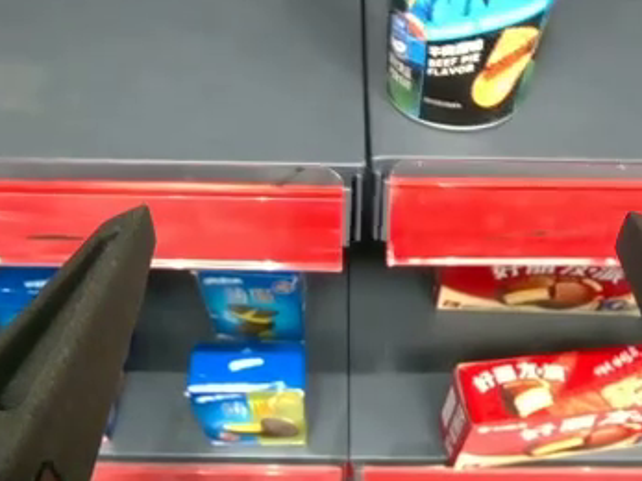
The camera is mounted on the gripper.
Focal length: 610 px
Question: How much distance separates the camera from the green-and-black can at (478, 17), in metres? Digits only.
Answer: 0.220

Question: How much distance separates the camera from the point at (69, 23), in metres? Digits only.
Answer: 0.314

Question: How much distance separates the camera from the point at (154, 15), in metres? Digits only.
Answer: 0.315

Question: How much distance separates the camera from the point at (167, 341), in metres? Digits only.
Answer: 0.597

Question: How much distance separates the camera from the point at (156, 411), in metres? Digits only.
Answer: 0.552

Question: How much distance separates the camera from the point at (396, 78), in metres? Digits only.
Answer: 0.257

